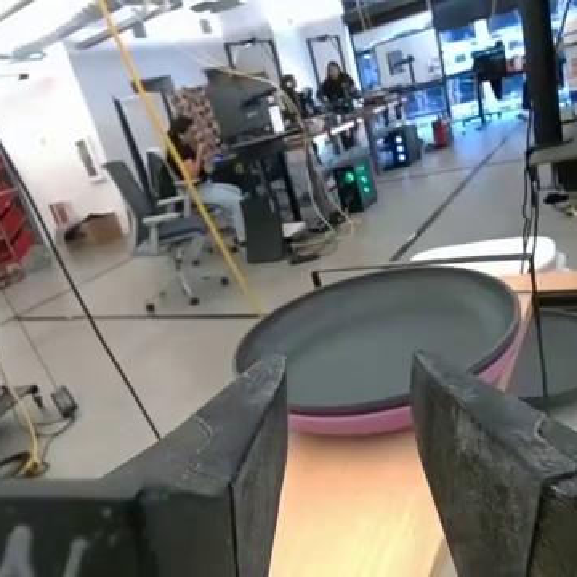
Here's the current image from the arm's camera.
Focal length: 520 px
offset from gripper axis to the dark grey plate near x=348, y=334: 3 cm right and 12 cm down
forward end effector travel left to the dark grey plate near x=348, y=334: 29 cm
